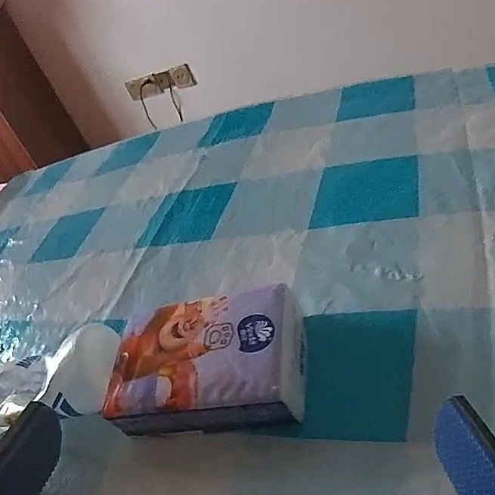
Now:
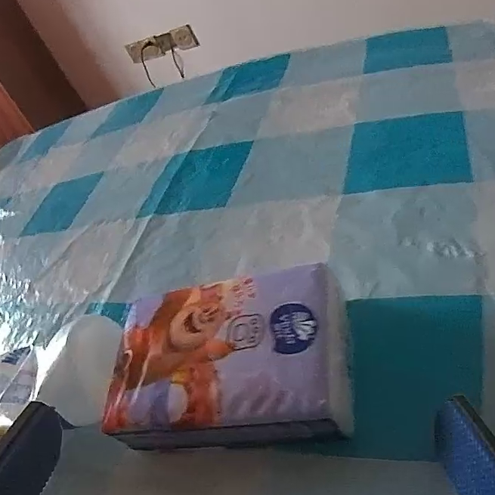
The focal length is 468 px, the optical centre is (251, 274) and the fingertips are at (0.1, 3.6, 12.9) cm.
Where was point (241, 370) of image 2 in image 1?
[213, 365]
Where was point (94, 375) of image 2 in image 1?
[98, 370]
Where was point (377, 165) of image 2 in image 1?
[339, 204]
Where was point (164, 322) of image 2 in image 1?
[155, 330]
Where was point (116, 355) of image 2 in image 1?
[115, 356]
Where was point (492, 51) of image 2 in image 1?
[452, 98]
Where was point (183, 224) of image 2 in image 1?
[174, 254]
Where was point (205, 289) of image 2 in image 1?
[188, 304]
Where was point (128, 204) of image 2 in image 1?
[127, 236]
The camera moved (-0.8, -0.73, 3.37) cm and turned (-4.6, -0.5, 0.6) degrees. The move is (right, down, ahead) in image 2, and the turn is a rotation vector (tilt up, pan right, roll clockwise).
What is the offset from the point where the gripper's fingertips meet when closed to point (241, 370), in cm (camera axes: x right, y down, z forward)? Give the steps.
In image 1: (213, 365)
Lens distortion: small
Corrected for the turn = (213, 365) rotated by (4.6, 0.5, -0.6) degrees = (218, 327)
Shift in y = 327 - 370 = -43 px
Pixels from centre = 327 - 274 = 53 px
Depth = (focal length * move down - pixels from centre * move ahead) / shift = (468 * (-0.73) - 53 * 3.37) / (-43) = (-341.64 - 178.61) / (-43) = -520.25 / (-43) = 12.1 cm
Right of the camera = (x - centre x) * depth / focal length = (241 - 251) * 12.1 / 468 = -0.3 cm
Down from the camera = (y - centre y) * depth / focal length = (370 - 274) * 12.1 / 468 = 2.5 cm
From the fingertips = (right, down, depth) - fingertips = (-0.3, 2.5, 12.1) - (0.1, 3.6, 12.9) = (-0.4, -1.1, -0.8) cm
Between the fingers? maybe
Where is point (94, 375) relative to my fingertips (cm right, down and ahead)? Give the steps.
In image 1: (98, 370)
Lens distortion: noticeable, but triangulation still works here
Corrected for the turn = (98, 370) rotated by (4.6, 0.5, -0.6) degrees = (105, 333)
Shift in y = 333 - 375 = -42 px
Pixels from centre = 333 - 274 = 59 px
Depth = (focal length * move down - pixels from centre * move ahead) / shift = (468 * (-0.73) - 59 * 3.37) / (-42) = (-341.64 - 198.83) / (-42) = -540.47 / (-42) = 12.9 cm
Right of the camera ~ -4.6 cm
Down from the camera ~ 2.9 cm
From the fingertips = (right, down, depth) - fingertips = (-4.6, 2.9, 12.9) - (0.1, 3.6, 12.9) = (-4.7, -0.7, 0.0) cm
Between the fingers? maybe
